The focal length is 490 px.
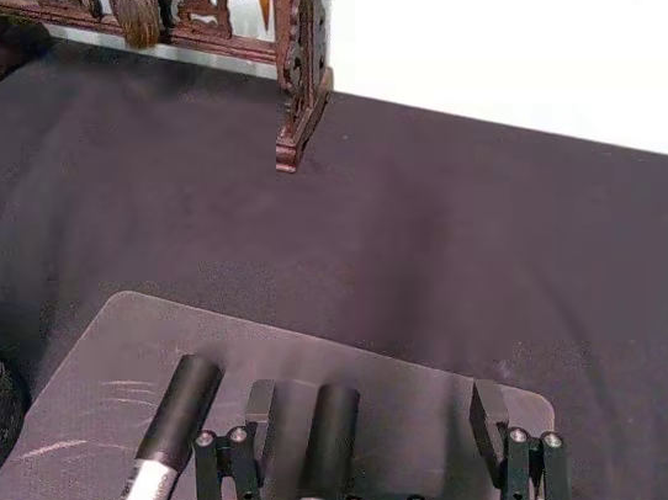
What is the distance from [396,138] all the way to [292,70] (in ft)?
0.32

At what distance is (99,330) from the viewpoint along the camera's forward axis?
24.8 centimetres

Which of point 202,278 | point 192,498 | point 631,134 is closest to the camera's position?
point 192,498

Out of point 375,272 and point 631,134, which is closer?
point 375,272

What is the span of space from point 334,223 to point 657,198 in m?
0.22

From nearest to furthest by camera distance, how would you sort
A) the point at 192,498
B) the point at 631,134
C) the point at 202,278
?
the point at 192,498 < the point at 202,278 < the point at 631,134

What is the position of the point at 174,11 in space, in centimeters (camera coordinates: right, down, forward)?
(-10.3, -15.5, 31.3)

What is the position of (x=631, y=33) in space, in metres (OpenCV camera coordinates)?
(0.184, -0.134, 0.288)

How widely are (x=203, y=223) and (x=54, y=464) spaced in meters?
0.14

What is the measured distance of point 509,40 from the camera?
313mm

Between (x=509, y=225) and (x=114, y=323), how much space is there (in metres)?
0.23

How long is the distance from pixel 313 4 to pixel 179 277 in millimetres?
176

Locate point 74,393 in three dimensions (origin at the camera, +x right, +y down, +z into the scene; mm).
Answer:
(-119, 66, 226)

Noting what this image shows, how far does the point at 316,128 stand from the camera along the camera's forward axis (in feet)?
1.16

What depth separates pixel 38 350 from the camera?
0.791 feet

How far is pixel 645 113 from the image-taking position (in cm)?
32.3

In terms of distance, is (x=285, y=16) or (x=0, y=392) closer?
(x=0, y=392)

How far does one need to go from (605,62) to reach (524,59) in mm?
51

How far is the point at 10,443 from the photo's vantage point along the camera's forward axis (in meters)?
0.21

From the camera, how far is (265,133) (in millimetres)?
350

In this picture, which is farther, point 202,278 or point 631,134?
point 631,134

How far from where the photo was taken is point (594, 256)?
281 mm

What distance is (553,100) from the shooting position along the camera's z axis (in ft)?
1.10
